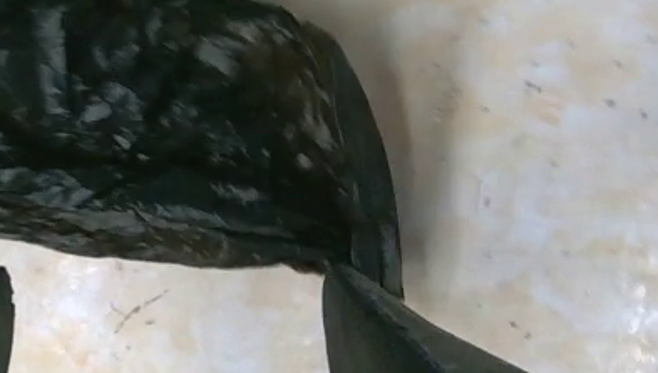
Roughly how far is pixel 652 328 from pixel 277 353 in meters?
0.128

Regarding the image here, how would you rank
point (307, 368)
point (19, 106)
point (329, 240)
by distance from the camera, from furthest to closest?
point (307, 368) → point (329, 240) → point (19, 106)

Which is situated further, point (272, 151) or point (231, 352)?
point (231, 352)

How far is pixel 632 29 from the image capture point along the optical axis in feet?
0.828

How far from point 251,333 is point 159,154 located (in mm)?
89

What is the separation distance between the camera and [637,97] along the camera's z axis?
25.4 cm

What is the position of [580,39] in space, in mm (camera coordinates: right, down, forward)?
(80, -48, 256)

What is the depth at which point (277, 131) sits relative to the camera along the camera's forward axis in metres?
0.236

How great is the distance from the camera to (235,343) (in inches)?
11.38

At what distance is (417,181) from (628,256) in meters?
0.071

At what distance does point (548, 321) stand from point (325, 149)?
9.8 cm

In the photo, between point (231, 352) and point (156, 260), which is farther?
point (231, 352)

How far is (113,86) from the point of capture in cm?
23.0

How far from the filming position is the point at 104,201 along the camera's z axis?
0.766 ft

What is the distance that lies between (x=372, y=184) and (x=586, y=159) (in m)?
0.071

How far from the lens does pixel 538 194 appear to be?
0.262 meters

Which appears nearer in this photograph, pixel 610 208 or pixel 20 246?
pixel 610 208

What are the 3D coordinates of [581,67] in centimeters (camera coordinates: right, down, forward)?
(8.1, -3.9, 25.6)

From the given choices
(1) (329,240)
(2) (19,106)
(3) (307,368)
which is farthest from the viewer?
(3) (307,368)

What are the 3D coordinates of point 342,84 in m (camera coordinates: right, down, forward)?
(0.003, -0.033, 0.239)

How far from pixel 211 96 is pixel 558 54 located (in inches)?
4.56

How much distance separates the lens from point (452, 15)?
263mm

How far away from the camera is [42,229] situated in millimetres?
242
